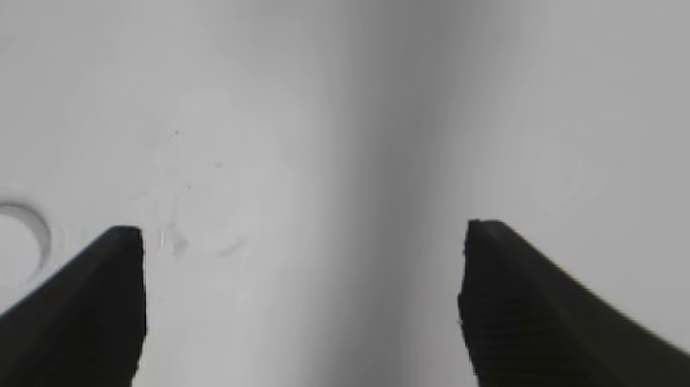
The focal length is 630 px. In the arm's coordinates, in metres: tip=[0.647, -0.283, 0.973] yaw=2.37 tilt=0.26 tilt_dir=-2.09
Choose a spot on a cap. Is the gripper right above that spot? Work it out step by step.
Cap: at (14, 236)
Spot straight below the gripper: (326, 123)
Error right in the image ≈ -0.154 m
Error up in the image ≈ -0.057 m
Image right, in the arm's axes = (cos(yaw), sin(yaw)) = (cos(2.37), sin(2.37)) = (-0.717, 0.697)
Image up, in the arm's axes = (-sin(yaw), cos(yaw)) = (-0.697, -0.717)
Move = error right × image right + error up × image up = -0.154 × (-0.717, 0.697) + (-0.057) × (-0.697, -0.717) = (0.150, -0.066) m
Target = tip + move = (0.647, -0.283) + (0.150, -0.066) = (0.797, -0.349) m
Length of the move = √(0.150² + (-0.066)²) = 0.164 m
Lined up (within 0.02 m)? 0.164 ≥ 0.02, so no
